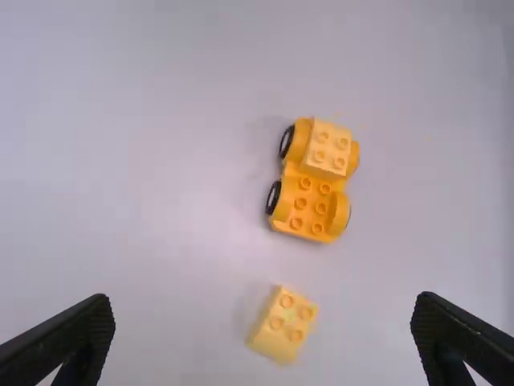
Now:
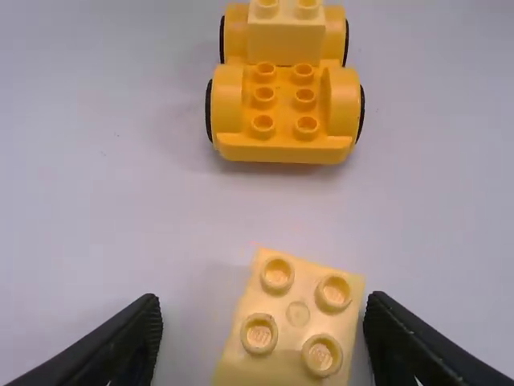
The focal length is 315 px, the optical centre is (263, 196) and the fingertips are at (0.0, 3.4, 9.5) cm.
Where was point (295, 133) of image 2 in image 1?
[311, 231]
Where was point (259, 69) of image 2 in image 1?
[302, 182]
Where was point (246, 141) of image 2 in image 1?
[287, 228]
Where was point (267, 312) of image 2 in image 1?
[282, 316]
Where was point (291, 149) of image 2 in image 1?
[307, 237]
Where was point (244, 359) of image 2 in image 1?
[269, 329]
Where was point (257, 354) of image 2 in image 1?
[274, 329]
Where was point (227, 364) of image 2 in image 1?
[264, 330]
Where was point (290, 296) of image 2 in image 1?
[290, 310]
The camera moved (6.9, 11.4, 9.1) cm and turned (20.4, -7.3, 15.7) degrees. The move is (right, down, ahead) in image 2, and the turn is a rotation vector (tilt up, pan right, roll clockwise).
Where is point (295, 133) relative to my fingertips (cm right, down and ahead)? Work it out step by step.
In image 1: (311, 231)
Lens distortion: small
Without the rotation = (311, 231) rotated by (-20.4, 7.3, -15.7) degrees = (386, 333)
Shift in y = 333 - 133 = 200 px
Pixels from centre = 333 - 196 = 137 px
Depth = (focal length × move down - pixels from centre × move ahead) / shift = (315 × 11.4 - 137 × 9.1) / 200 = (3591 - 1246.7) / 200 = 2344.3 / 200 = 11.7 cm
Right of the camera = (x - centre x) × depth / focal length = (295 - 263) × 11.7 / 315 = 1.2 cm
Down from the camera = (y - centre y) × depth / focal length = (133 - 196) × 11.7 / 315 = -2.3 cm
Offset = (right, down, depth) - fingertips = (1.2, -2.3, 11.7) - (0.0, 3.4, 9.5) = (1.2, -5.7, 2.2) cm
Between the fingers? no
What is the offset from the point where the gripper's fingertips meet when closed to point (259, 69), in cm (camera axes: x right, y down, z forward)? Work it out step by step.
In image 1: (302, 182)
Lens distortion: small
Without the rotation = (302, 182) rotated by (-20.4, 7.3, -15.7) degrees = (357, 280)
Shift in y = 280 - 69 = 211 px
Pixels from centre = 280 - 196 = 84 px
Depth = (focal length × move down - pixels from centre × move ahead) / shift = (315 × 11.4 - 84 × 9.1) / 211 = (3591 - 764.4) / 211 = 2826.6 / 211 = 13.4 cm
Right of the camera = (x - centre x) × depth / focal length = (259 - 263) × 13.4 / 315 = -0.2 cm
Down from the camera = (y - centre y) × depth / focal length = (69 - 196) × 13.4 / 315 = -5.4 cm
Offset = (right, down, depth) - fingertips = (-0.2, -5.4, 13.4) - (0.0, 3.4, 9.5) = (-0.2, -8.8, 3.9) cm
Between the fingers? no
